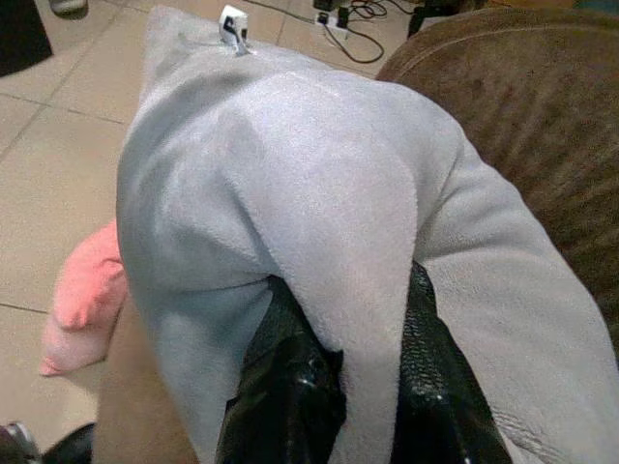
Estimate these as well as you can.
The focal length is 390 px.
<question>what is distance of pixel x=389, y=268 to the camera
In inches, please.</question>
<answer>Around 2.5in.</answer>
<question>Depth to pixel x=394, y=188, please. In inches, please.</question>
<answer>Around 2.8in.</answer>
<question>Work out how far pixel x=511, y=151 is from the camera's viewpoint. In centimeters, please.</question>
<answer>Around 50.9cm.</answer>
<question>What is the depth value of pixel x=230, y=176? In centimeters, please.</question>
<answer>Around 8.4cm.</answer>
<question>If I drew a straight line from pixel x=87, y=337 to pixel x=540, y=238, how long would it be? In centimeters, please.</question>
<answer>Around 53.0cm.</answer>
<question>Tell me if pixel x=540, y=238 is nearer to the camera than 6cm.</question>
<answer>Nope.</answer>
